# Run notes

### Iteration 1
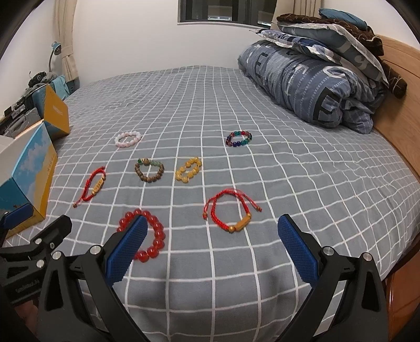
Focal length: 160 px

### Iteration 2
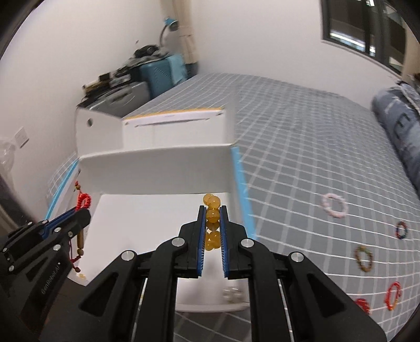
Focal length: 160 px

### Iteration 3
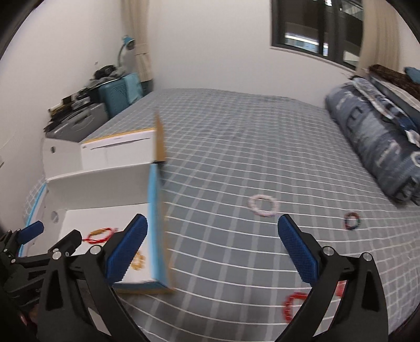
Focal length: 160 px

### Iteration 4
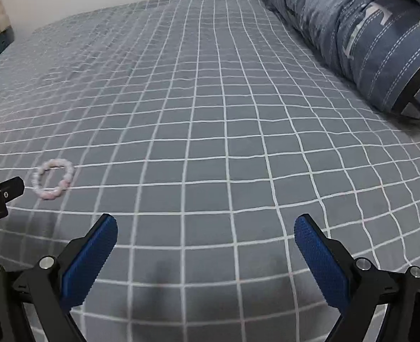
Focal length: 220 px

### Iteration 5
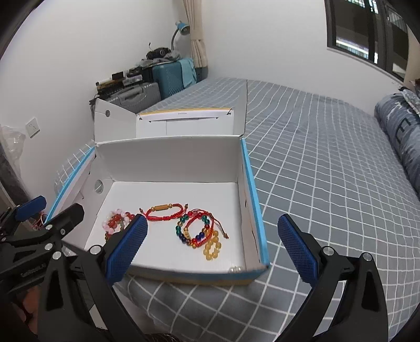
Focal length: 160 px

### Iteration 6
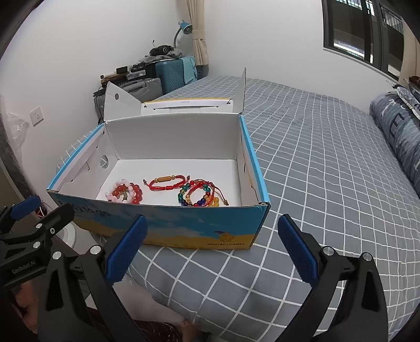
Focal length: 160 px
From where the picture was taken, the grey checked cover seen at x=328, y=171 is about 362mm away.
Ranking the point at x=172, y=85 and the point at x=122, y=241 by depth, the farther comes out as the point at x=172, y=85.
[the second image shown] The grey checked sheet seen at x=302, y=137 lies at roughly 523mm from the camera.
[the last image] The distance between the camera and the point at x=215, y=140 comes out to 359mm.
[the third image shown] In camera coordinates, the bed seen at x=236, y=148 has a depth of 605mm.
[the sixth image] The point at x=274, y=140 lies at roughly 482mm from the camera.
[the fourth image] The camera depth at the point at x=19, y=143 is 296mm.
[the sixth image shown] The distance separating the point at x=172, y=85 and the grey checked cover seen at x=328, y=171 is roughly 1127mm.
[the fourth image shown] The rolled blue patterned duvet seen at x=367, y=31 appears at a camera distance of 261mm.
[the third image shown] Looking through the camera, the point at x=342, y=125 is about 724mm away.
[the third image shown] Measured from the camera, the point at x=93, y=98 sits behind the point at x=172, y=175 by 353mm.
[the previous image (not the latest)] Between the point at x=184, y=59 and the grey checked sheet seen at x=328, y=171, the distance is 1216mm.
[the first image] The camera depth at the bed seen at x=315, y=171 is 280mm.
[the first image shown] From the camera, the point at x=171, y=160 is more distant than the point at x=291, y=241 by 210mm.
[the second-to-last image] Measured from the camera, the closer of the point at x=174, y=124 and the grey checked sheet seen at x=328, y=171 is the grey checked sheet seen at x=328, y=171.
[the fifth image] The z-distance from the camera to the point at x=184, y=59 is 1025mm.
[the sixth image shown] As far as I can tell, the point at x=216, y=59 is 1166mm from the camera.
